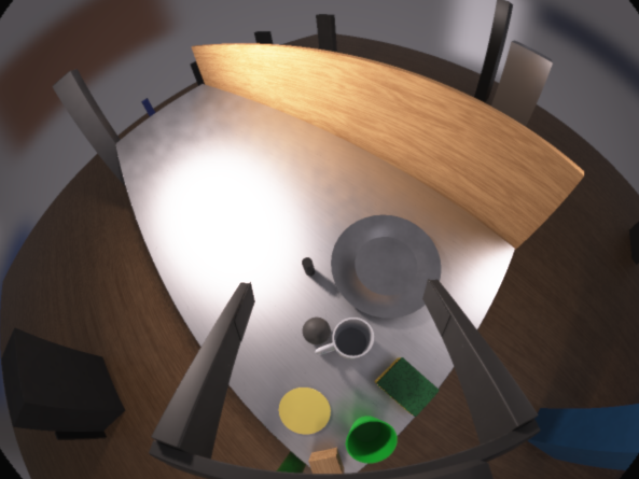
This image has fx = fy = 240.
Would the coaster at (x=304, y=410) be farther from the viewpoint than the block at (x=327, y=462)?
Yes.
From the camera, how far is the plate at (x=385, y=265)? Roughly is fine.
Around 21 inches.
Seen from the camera, which is farther off, the sponge at (x=406, y=386) or the cylinder at (x=308, y=266)?
The cylinder.
depth from camera for the mug at (x=350, y=339)
Roughly is fine.
Around 18 inches.
Compute the depth of the cup at (x=371, y=440) in camera coordinates. Roughly is fine.
Around 14 inches.
The ball at (x=316, y=330) or point (x=151, y=348): which one is nearer the camera?
The ball at (x=316, y=330).
I'd like the distance from the camera to point (x=224, y=241). Roughly is fine.
Around 24 inches.
